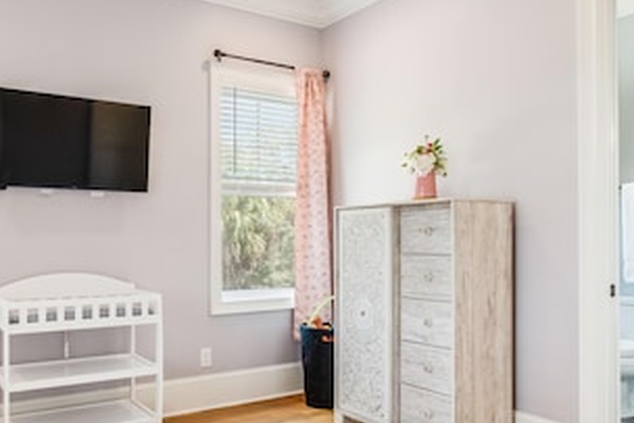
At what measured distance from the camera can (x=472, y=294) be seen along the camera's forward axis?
9.86ft

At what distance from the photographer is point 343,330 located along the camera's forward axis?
140 inches

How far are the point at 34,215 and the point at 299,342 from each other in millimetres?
1994

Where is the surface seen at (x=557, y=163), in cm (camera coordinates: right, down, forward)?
(111, -21, 306)

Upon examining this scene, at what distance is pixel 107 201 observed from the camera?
11.1 feet

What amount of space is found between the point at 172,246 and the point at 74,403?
1083mm

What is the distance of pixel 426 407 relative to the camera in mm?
3045

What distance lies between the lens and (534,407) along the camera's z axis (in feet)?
10.1

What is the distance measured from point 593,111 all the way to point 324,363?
206cm

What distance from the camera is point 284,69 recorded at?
421cm

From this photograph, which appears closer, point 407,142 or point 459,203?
point 459,203

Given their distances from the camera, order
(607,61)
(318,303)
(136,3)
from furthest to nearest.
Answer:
(318,303), (136,3), (607,61)

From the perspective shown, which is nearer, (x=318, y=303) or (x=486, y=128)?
(x=486, y=128)

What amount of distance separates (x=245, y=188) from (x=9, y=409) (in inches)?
79.0

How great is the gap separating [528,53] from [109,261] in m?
2.49

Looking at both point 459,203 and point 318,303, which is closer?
point 459,203

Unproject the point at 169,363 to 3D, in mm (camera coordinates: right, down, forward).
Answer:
(-920, 946, 3554)

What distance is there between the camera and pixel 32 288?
3.03 metres

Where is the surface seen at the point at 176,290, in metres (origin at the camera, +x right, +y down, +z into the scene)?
(-0.89, 0.50, 3.61)

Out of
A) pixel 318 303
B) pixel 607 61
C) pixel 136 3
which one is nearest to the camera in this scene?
pixel 607 61

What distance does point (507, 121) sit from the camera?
10.8 ft

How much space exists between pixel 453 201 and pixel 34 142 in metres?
2.17

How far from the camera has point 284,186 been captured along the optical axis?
4219mm
